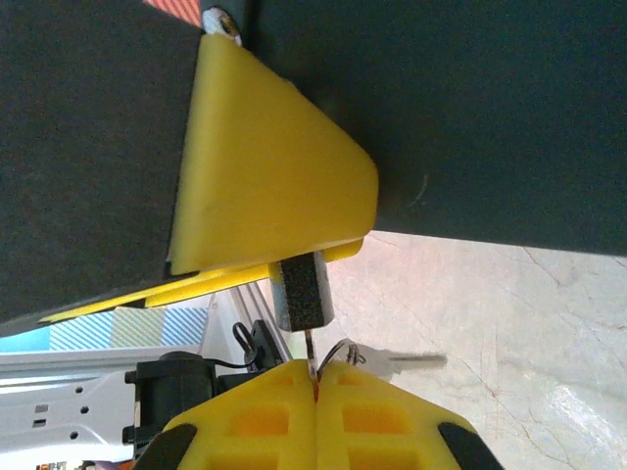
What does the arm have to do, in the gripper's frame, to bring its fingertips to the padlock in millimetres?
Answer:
Left 3 millimeters, up 29 millimeters and back 3 millimeters.
